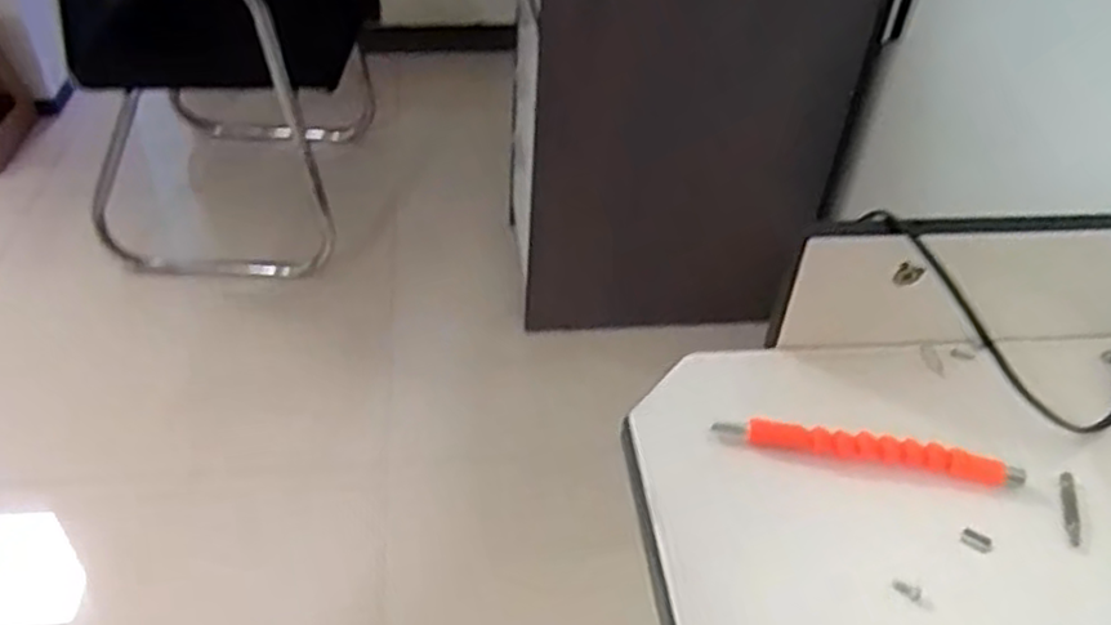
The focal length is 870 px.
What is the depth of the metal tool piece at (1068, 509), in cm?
47.8
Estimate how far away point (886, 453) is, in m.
0.498
